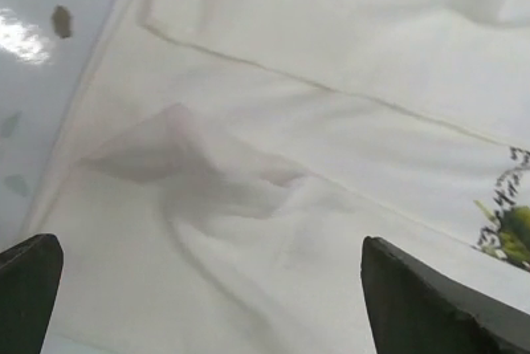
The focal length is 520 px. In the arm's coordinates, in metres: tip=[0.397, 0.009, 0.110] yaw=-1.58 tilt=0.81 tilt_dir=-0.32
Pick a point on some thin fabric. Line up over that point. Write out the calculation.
Thin fabric: at (322, 77)
Going straight down, the gripper lands at: (153, 198)
Gap right in the image ≈ 0.086 m
Gap up in the image ≈ 0.058 m
Image right, in the arm's axes = (cos(yaw), sin(yaw)) = (cos(-1.58), sin(-1.58)) = (-0.009, -1.000)
Image up, in the arm's axes = (-sin(yaw), cos(yaw)) = (1.000, -0.009)
Move = gap right · image right + gap up · image up = 0.086 · (-0.009, -1.000) + 0.058 · (1.000, -0.009) = (0.057, -0.087) m
New position = tip + move = (0.397, 0.009) + (0.057, -0.087) = (0.454, -0.078) m
Length of the move = √(0.057² + (-0.087)²) = 0.104 m
Lined up before moving (within 0.02 m)? 0.104 ≥ 0.02, so no
